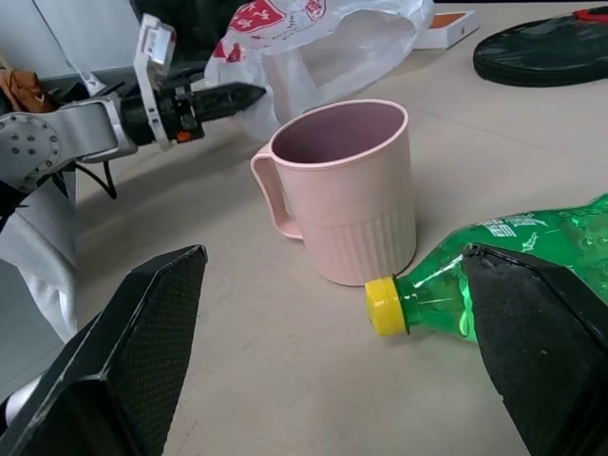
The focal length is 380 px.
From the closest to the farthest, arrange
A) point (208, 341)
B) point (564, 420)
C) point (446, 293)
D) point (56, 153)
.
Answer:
point (564, 420) → point (446, 293) → point (208, 341) → point (56, 153)

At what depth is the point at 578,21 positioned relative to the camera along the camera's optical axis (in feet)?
1.43

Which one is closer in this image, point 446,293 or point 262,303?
point 446,293

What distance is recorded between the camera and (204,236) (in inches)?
12.88

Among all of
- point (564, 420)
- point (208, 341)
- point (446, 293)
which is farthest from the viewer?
point (208, 341)

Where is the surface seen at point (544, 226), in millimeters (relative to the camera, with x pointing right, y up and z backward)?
(113, 0, -170)

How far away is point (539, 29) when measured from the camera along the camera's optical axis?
446mm

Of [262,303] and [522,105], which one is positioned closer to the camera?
[262,303]

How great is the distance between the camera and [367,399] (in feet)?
0.59

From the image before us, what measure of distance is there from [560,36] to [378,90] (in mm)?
207

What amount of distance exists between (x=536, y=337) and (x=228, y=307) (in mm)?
209

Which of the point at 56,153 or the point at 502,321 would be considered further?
the point at 56,153

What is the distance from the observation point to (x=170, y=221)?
36.3cm

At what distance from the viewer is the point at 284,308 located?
240 mm

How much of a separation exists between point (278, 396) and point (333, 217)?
0.10 meters

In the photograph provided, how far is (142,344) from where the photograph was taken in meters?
0.07

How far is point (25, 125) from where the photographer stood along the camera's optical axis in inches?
13.05

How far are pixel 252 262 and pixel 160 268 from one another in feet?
0.67

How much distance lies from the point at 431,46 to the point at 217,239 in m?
0.43

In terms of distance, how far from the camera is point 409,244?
0.23m

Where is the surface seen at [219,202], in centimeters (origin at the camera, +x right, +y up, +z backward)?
(-7.7, 2.4, -36.8)

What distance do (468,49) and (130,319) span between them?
0.57 metres

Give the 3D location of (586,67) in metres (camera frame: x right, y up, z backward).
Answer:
(0.275, 0.153, -0.354)
